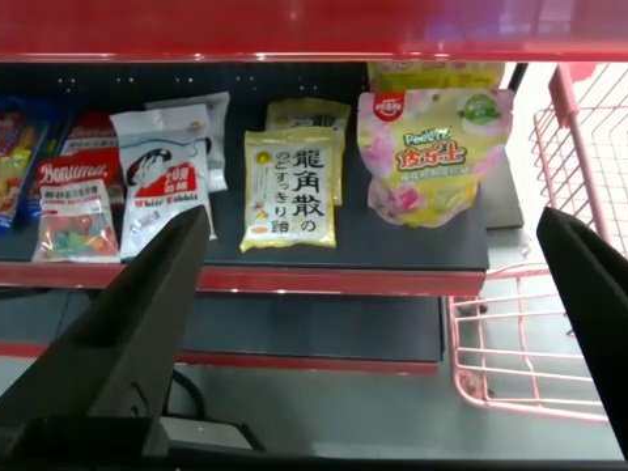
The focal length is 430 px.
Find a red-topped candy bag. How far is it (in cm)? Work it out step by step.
Position in the image: (76, 234)
Endpoints: (75, 153), (75, 261)
Span in pixels = 261 - 153 = 108 px
Real span ≈ 16.0 cm
Depth = focal length × real span / span in pixels = 430 × 16.0 / 108 = 63.7 cm
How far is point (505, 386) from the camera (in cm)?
95.4
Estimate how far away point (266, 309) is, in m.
0.973
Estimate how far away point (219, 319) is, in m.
0.969
